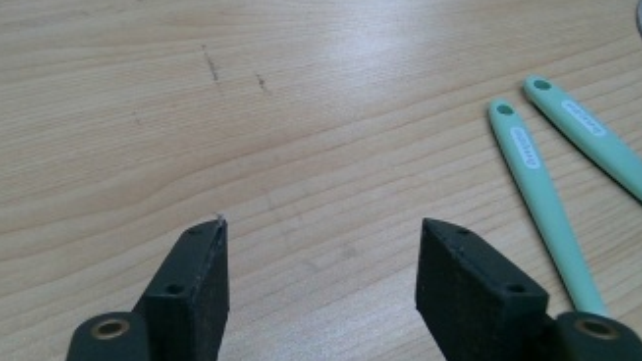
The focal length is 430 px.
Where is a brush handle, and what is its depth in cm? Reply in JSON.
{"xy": [568, 114], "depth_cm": 19.8}
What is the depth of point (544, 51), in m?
0.234
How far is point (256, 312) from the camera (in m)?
0.153
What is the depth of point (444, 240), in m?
0.090
